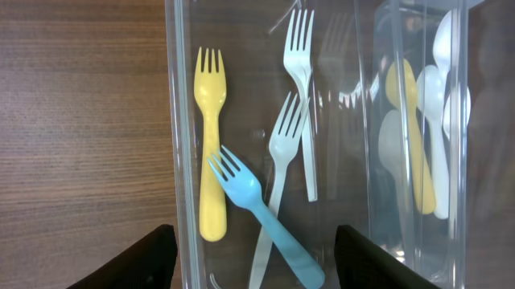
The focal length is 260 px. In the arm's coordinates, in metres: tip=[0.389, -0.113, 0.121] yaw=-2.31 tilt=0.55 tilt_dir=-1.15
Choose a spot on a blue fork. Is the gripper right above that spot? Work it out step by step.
Blue fork: at (261, 217)
Where the gripper would land: (220, 192)
Offset right in the image ≈ 0.033 m
Offset up in the image ≈ -0.020 m
Image right, in the arm's axes = (cos(yaw), sin(yaw)) = (cos(-2.31), sin(-2.31)) = (-0.674, -0.739)
Image up, in the arm's axes = (-sin(yaw), cos(yaw)) = (0.739, -0.674)
Move = offset right * image right + offset up * image up = 0.033 * (-0.674, -0.739) + (-0.020) * (0.739, -0.674) = (-0.037, -0.011) m
Goal = tip + move = (0.389, -0.113) + (-0.037, -0.011) = (0.352, -0.124) m
Length of the move = sqrt((-0.037)^2 + (-0.011)^2) = 0.039 m
Lined up (within 0.02 m)? 0.039 >= 0.02, so no
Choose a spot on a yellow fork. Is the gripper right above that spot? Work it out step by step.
Yellow fork: at (211, 160)
Where the gripper would land: (220, 192)
Offset right in the image ≈ -0.009 m
Offset up in the image ≈ 0.027 m
Image right, in the arm's axes = (cos(yaw), sin(yaw)) = (cos(-2.31), sin(-2.31)) = (-0.674, -0.739)
Image up, in the arm's axes = (-sin(yaw), cos(yaw)) = (0.739, -0.674)
Move = offset right * image right + offset up * image up = -0.009 * (-0.674, -0.739) + 0.027 * (0.739, -0.674) = (0.026, -0.012) m
Goal = tip + move = (0.389, -0.113) + (0.026, -0.012) = (0.415, -0.125) m
Length of the move = sqrt(0.026^2 + (-0.012)^2) = 0.029 m
Lined up (within 0.02 m)? 0.029 >= 0.02, so no
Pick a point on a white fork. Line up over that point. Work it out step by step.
White fork: at (277, 168)
Where the gripper would land: (220, 192)
Offset right in the image ≈ 0.050 m
Offset up in the image ≈ 0.020 m
Image right, in the arm's axes = (cos(yaw), sin(yaw)) = (cos(-2.31), sin(-2.31)) = (-0.674, -0.739)
Image up, in the arm's axes = (-sin(yaw), cos(yaw)) = (0.739, -0.674)
Move = offset right * image right + offset up * image up = 0.050 * (-0.674, -0.739) + 0.020 * (0.739, -0.674) = (-0.019, -0.050) m
Goal = tip + move = (0.389, -0.113) + (-0.019, -0.050) = (0.370, -0.163) m
Length of the move = sqrt((-0.019)^2 + (-0.050)^2) = 0.053 m
Lined up before the move (within 0.02 m)? 0.053 >= 0.02, so no
